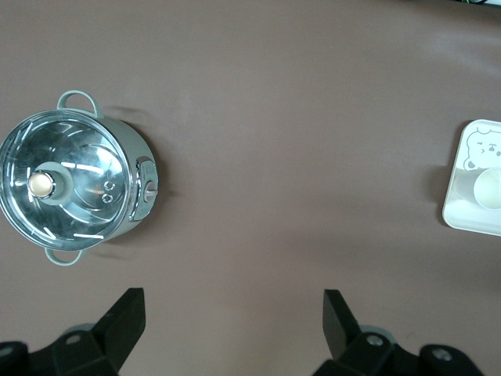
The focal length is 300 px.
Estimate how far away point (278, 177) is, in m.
0.630
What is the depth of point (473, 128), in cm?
59.6
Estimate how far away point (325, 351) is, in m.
0.667
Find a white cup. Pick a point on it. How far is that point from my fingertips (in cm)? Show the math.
Where the fingertips would meet: at (233, 306), depth: about 16.4 cm
White cup: at (477, 186), depth: about 52.7 cm
Forward = object depth - fingertip depth = 52.7 - 16.4 = 36.3 cm
Right of the fingertips: about 40.4 cm
Down from the fingertips: about -7.2 cm
Straight-line distance = sqrt(forward^2 + right^2 + down^2) = sqrt(36.3^2 + 40.4^2 + (-7.2)^2) = 54.8 cm
